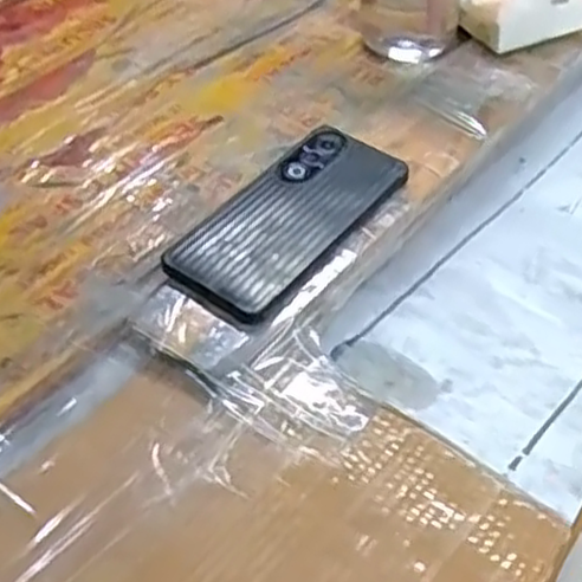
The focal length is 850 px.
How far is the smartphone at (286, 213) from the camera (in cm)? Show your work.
Edges: (202, 300), (366, 143)
Actual span across the line of sight ≈ 14.7 cm
Apparent span = √((366 - 202)² + (300 - 143)²) = 227 px
Distance = focal length · actual span / apparent span = 850 · 14.7 / 227 = 55.0 cm
